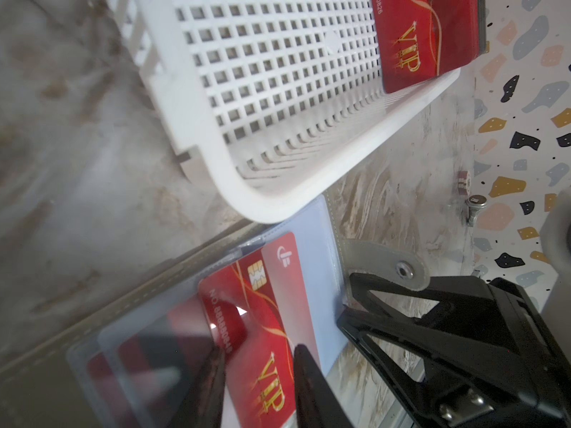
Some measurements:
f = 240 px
What is the depth gap between the gripper fingertips and the white basket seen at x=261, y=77, along the approach direction only?
[a] 7.0 cm
[b] 13.3 cm
[c] 25.2 cm
[d] 3.7 cm

a

Determine whether the red VIP card seen at x=254, y=299 is within 1 cm of the end-effector fingertips.
[a] Yes
[b] No

b

What two moves in the plane at right angles to the fingers would put the TCP in line with the white basket?
[a] 0.1 cm to the right / 9.4 cm up
[b] 0.1 cm to the right / 9.4 cm down

a

